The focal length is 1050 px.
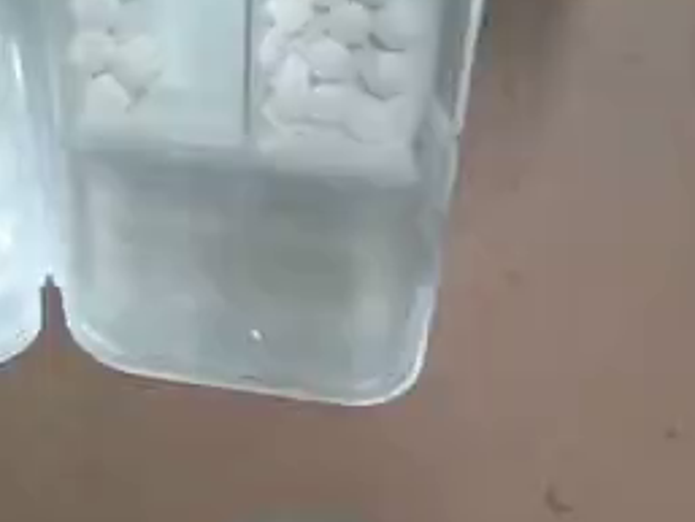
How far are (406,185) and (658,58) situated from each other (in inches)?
2.19

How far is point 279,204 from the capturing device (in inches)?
7.79

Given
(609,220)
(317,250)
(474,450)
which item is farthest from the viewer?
(474,450)

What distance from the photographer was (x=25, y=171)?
0.649ft

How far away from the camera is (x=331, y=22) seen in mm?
177

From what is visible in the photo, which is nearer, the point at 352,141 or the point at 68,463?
the point at 352,141

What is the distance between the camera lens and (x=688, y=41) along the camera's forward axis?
19.8 cm

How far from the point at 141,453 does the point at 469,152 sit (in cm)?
11.7

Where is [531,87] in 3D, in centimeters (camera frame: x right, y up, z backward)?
(3.6, 3.4, -20.4)

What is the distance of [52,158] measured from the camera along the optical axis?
0.20 metres

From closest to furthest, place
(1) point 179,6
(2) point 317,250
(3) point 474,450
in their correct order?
1. (1) point 179,6
2. (2) point 317,250
3. (3) point 474,450

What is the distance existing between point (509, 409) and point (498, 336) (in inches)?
0.98

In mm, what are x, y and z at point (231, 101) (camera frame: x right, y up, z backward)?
(-21, 28, -188)

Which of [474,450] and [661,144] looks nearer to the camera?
[661,144]

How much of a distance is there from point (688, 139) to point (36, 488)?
0.601ft

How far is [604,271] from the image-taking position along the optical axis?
232mm

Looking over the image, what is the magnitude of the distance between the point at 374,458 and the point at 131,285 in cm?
8.9

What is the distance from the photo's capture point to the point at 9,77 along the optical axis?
18.6cm

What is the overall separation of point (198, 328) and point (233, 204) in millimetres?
32

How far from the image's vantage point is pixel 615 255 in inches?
9.03

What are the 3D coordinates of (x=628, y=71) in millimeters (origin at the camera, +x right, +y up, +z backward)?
(54, 36, -202)

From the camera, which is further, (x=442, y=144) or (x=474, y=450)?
(x=474, y=450)

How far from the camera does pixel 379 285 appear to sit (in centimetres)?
20.4
